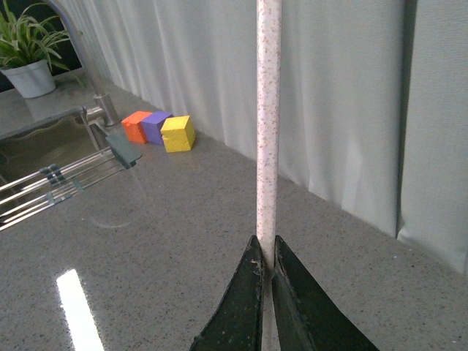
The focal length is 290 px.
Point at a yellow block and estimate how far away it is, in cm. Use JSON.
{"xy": [178, 131], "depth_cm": 65.1}
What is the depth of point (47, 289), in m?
0.427
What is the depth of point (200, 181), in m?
0.586
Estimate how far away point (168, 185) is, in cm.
59.6
